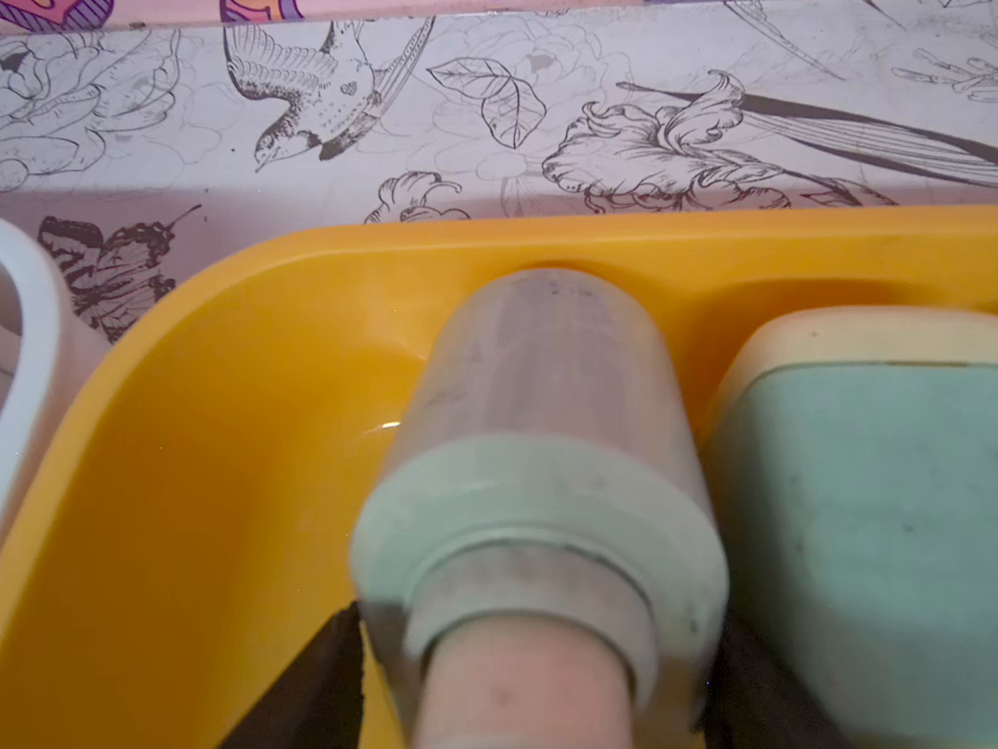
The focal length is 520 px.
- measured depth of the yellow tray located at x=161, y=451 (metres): 0.116
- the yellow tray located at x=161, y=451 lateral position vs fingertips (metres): 0.083 to the left
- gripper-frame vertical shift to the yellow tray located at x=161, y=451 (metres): 0.016 up
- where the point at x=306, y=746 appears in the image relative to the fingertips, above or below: below
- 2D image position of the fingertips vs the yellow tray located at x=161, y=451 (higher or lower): lower
